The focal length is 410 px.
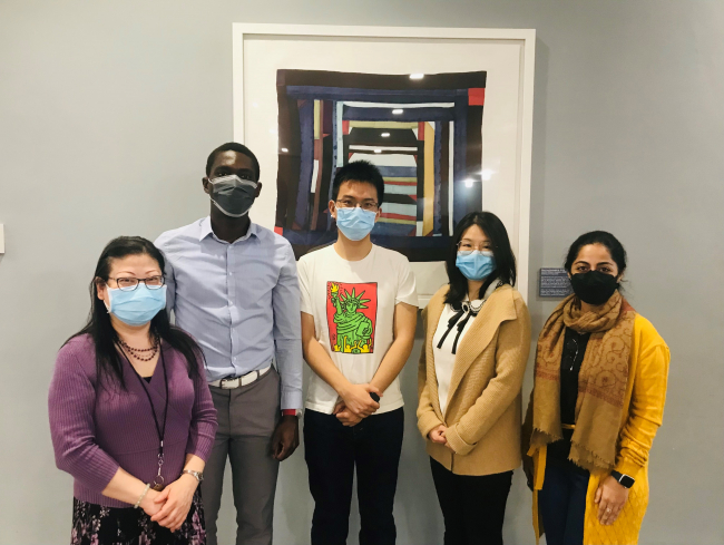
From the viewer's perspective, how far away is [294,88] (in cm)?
184

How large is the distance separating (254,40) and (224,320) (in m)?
1.26

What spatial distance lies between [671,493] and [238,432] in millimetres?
2051

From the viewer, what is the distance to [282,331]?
1487 millimetres

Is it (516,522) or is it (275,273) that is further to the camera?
(516,522)

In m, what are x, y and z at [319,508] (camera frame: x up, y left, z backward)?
(-0.88, 0.16, -1.55)

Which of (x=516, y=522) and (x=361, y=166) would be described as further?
(x=516, y=522)

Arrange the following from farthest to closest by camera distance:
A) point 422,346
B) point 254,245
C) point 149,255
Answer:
point 422,346, point 254,245, point 149,255

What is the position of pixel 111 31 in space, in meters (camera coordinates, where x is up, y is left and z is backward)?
(1.05, 1.09, -1.81)

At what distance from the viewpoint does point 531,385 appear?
76.0 inches

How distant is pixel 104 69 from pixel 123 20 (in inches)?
9.0

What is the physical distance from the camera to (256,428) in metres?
1.41

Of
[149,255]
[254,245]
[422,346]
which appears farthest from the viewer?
[422,346]

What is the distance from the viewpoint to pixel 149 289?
1.16m

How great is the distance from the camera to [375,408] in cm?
147

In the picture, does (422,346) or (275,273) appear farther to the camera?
(422,346)

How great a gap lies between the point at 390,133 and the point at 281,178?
1.76 feet

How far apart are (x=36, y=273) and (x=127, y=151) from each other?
26.9 inches

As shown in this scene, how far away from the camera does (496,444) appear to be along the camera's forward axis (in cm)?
144

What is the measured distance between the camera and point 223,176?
1.38 meters

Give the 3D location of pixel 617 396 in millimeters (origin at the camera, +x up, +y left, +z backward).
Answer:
(-392, -811, -1310)

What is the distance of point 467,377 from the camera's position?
1464 mm

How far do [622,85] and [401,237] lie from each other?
4.09 ft
